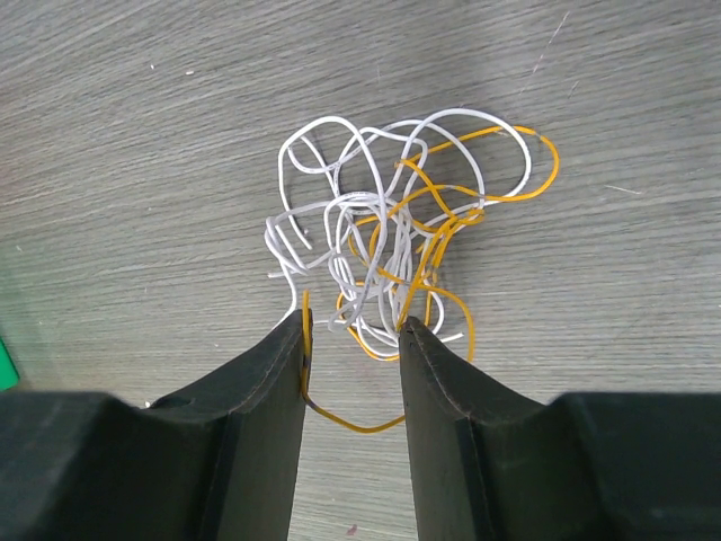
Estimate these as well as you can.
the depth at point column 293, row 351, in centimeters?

10.9 cm from the camera.

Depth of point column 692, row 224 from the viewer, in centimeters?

It's roughly 15.3 cm from the lens.

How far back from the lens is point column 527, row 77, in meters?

0.157 m or so.

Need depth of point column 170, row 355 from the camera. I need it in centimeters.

Somewhere near 26.3 cm.

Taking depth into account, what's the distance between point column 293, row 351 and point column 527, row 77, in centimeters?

Looks like 12.6 cm.

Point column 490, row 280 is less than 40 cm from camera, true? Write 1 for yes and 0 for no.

1

